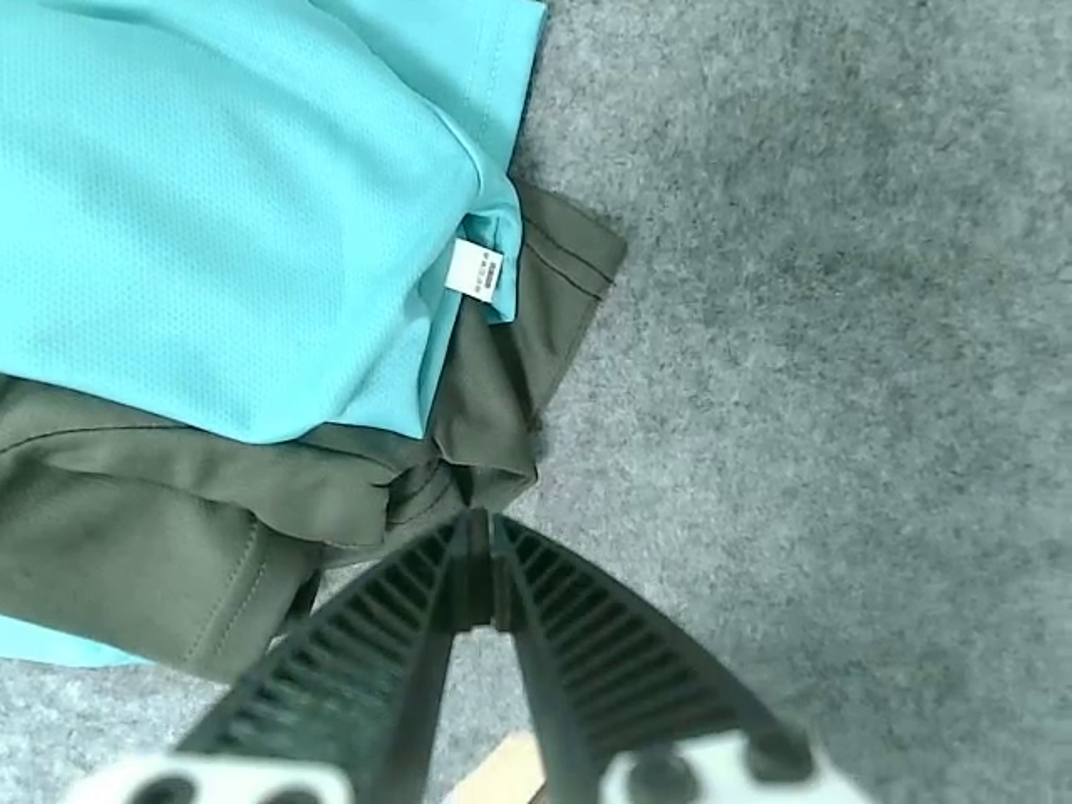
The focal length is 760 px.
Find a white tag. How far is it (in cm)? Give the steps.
Position in the image: (474, 272)
Edges: (451, 262), (498, 279)
Size in the image = √((498 - 451)² + (279 - 262)²) = 50 px
Real size ≈ 1.3 cm
Distance = focal length · real size / size in the image = 760 · 1.3 / 50 = 19.8 cm
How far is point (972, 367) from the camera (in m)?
0.216
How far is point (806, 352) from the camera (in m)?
0.217
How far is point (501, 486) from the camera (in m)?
0.216
